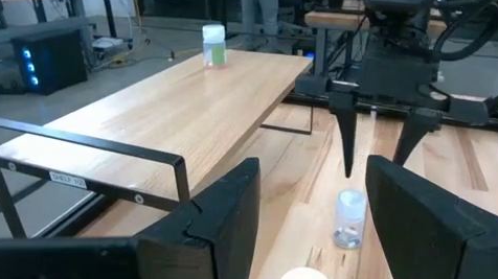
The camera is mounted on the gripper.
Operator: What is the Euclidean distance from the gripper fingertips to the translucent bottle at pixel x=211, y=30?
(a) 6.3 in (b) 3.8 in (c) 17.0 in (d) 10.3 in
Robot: c
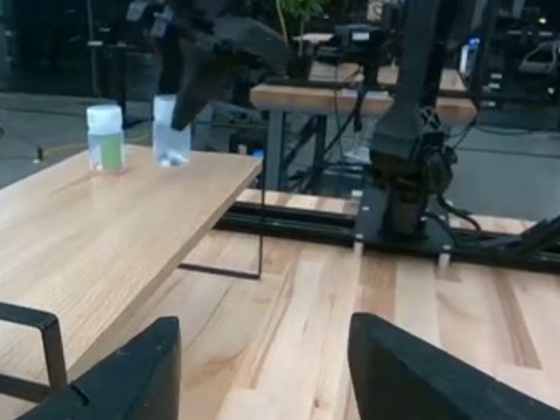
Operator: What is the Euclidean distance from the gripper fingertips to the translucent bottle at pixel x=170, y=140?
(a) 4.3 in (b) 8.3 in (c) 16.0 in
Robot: c
